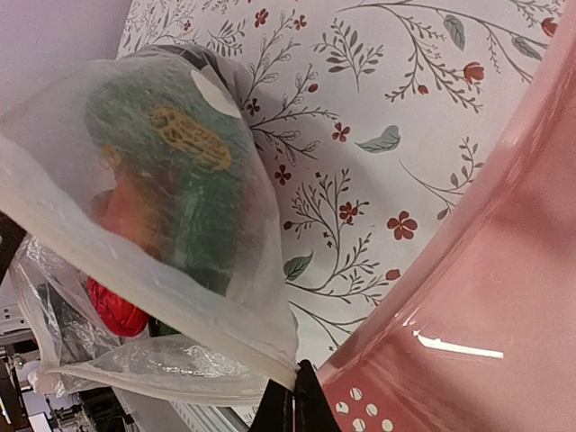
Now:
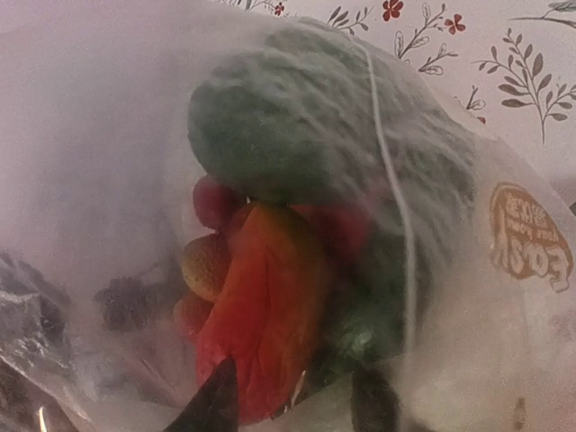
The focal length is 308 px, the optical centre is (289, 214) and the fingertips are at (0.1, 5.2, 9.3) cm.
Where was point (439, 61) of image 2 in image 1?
[288, 50]
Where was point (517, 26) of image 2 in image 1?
[341, 15]
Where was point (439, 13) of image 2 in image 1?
[290, 16]
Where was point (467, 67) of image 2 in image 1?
[306, 51]
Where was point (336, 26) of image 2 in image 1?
[223, 36]
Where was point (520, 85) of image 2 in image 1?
[341, 55]
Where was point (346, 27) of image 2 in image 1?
[230, 35]
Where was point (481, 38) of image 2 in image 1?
[316, 28]
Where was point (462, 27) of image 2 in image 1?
[304, 23]
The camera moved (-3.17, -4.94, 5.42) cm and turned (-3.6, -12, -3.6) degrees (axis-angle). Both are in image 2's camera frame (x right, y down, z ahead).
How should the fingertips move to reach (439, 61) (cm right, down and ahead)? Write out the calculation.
In image 1: (288, 50)
Lens distortion: too large to triangulate
Depth by eye ≈ 13.7 cm
Right of the camera ≈ 8.0 cm
Down from the camera ≈ -8.2 cm
From the fingertips = (right, down, depth) − fingertips = (8.0, -8.2, 13.7) − (0.1, 5.2, 9.3) = (7.9, -13.4, 4.4) cm
If I closed now, would that point be between the fingertips? no
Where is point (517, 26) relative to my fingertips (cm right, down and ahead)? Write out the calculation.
In image 1: (341, 15)
Lens distortion: too large to triangulate
Depth by eye ≈ 9.9 cm
Right of the camera ≈ 10.9 cm
Down from the camera ≈ -9.0 cm
From the fingertips = (right, down, depth) − fingertips = (10.9, -9.0, 9.9) − (0.1, 5.2, 9.3) = (10.8, -14.2, 0.6) cm
If I closed now, would that point be between the fingertips? no
